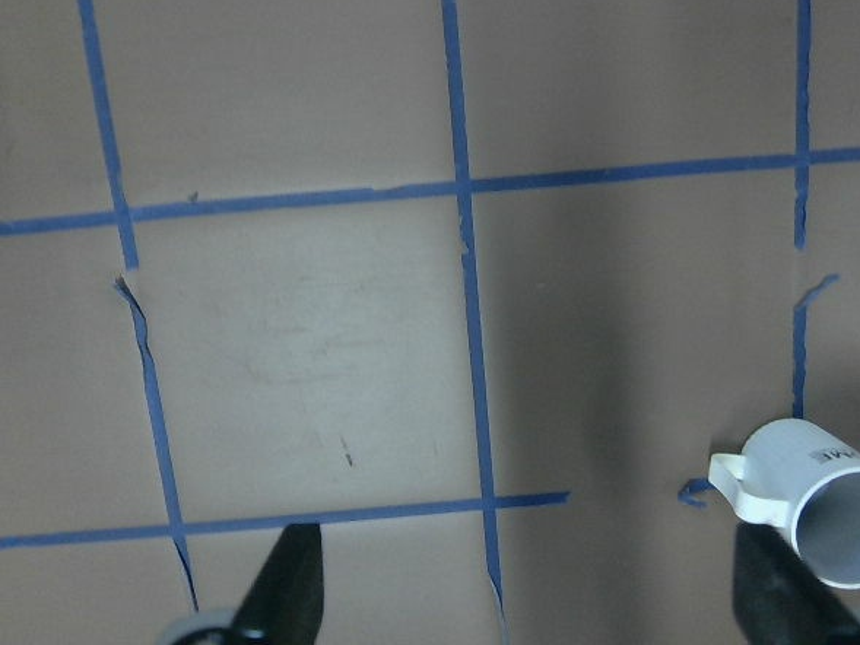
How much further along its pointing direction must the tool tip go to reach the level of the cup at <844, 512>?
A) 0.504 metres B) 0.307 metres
B

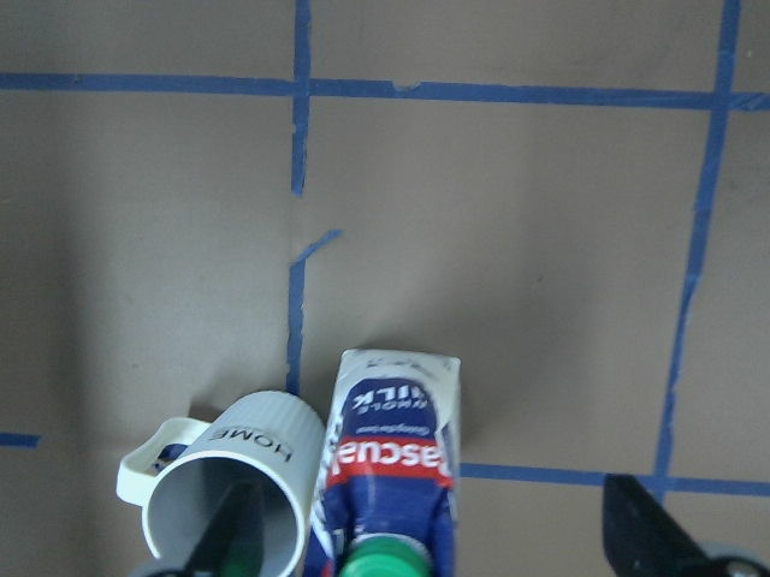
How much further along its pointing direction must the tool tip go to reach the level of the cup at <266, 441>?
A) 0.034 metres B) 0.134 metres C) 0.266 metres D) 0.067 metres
B

